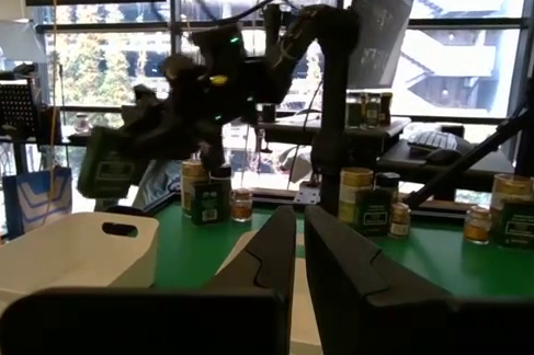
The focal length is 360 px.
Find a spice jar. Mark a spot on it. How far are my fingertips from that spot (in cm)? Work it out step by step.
Where the fingertips would meet: pixel (289, 223), depth ≈ 11.0 cm
Spice jar: pixel (478, 221), depth ≈ 62.1 cm
Forward = object depth − fingertip depth = 62.1 − 11.0 = 51.1 cm
Right of the fingertips ≈ 38.2 cm
Down from the fingertips ≈ 8.7 cm
Total distance = √(forward² + right² + down²) = √(51.1² + 38.2² + 8.7²) = 64.4 cm
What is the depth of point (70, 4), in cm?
317.0
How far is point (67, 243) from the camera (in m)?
0.493
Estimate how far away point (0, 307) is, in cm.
32.6
